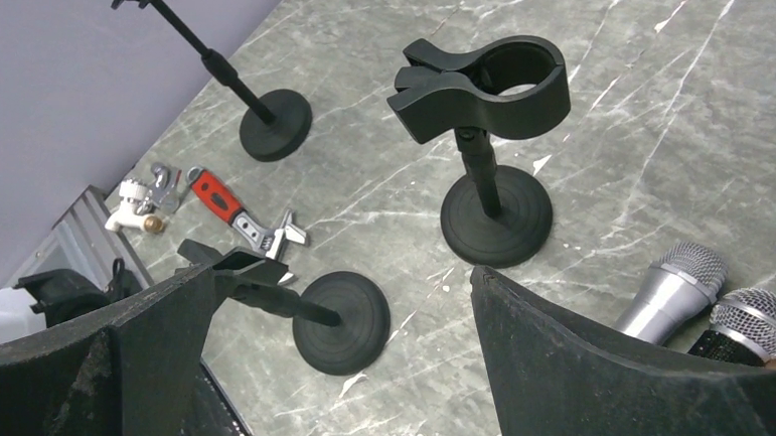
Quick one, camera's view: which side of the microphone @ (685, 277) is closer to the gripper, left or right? left
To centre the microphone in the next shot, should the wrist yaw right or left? right
